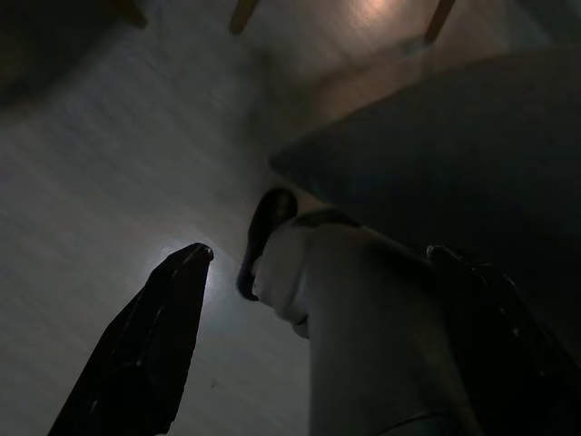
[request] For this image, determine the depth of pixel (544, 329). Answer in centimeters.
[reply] 7.2 centimeters.
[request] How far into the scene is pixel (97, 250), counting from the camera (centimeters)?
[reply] 57.5 centimeters.
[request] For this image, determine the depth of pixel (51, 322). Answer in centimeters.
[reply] 56.7 centimeters.
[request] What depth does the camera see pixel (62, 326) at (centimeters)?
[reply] 56.9 centimeters.
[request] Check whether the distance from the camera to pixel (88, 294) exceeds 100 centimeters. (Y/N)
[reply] N.
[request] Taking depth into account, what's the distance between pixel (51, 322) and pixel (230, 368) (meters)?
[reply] 0.287 meters.
